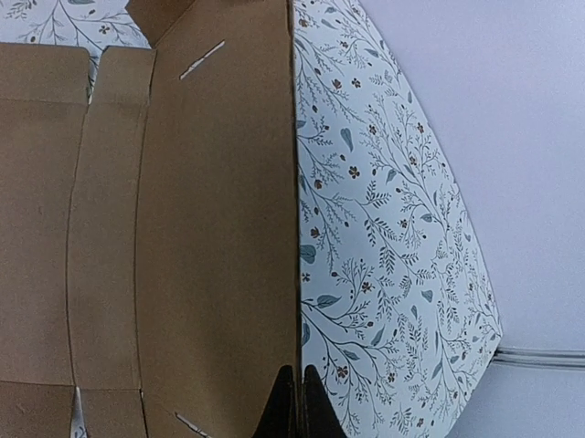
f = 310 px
> In terms of distance from the camera, does the spot at [243, 46] exceed the spot at [86, 306]?
no
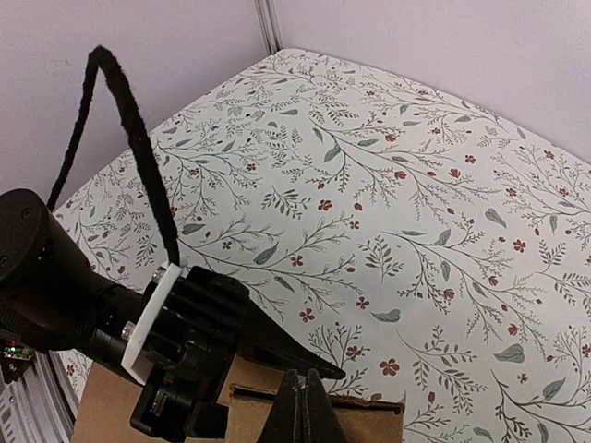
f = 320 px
> In terms of distance from the camera, does the spot at [505, 241] exceed the spot at [60, 37]?
no
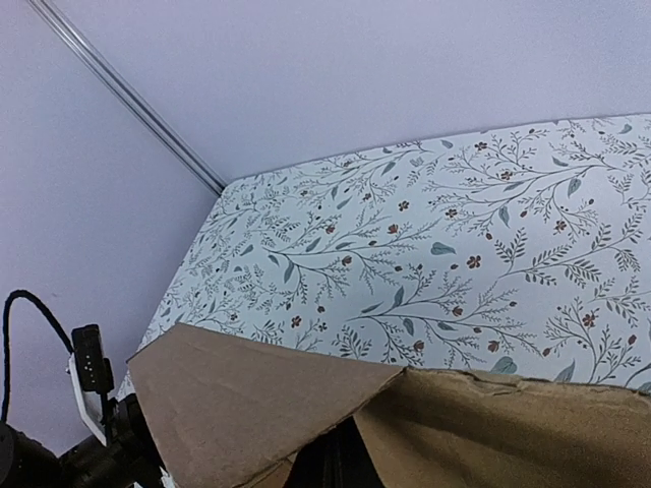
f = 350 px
> In terms of distance from the camera, does the spot at [129, 283] exceed the spot at [422, 107]?
yes
